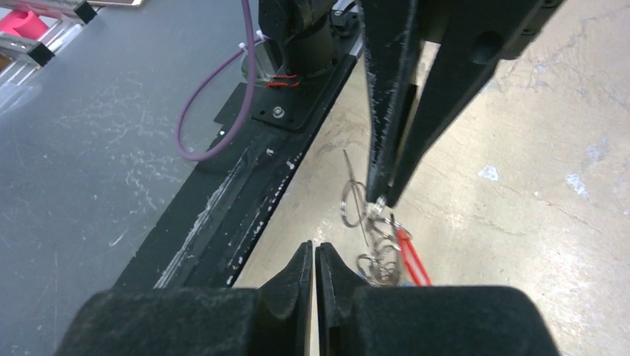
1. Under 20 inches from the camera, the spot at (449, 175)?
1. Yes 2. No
1.
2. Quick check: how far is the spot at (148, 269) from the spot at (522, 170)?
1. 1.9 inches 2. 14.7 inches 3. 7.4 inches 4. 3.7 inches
2.
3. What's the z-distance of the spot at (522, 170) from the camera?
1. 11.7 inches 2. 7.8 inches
1.
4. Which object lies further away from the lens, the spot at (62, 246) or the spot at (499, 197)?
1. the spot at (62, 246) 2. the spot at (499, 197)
1.
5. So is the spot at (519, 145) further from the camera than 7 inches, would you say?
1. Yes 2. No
1.
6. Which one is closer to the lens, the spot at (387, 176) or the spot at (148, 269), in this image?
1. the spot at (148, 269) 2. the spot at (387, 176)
2.
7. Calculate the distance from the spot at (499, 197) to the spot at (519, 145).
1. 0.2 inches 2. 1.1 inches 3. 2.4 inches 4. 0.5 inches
3.
